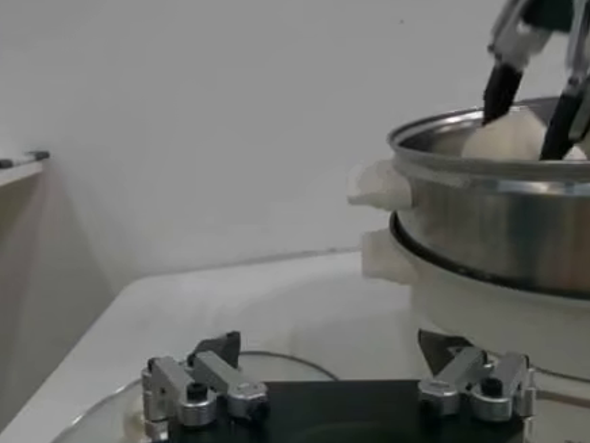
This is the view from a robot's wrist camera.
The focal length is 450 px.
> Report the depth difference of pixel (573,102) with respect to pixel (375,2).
-347 mm
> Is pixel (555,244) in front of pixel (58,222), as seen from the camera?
yep
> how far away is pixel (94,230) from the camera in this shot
727 mm
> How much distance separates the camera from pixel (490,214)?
244 mm
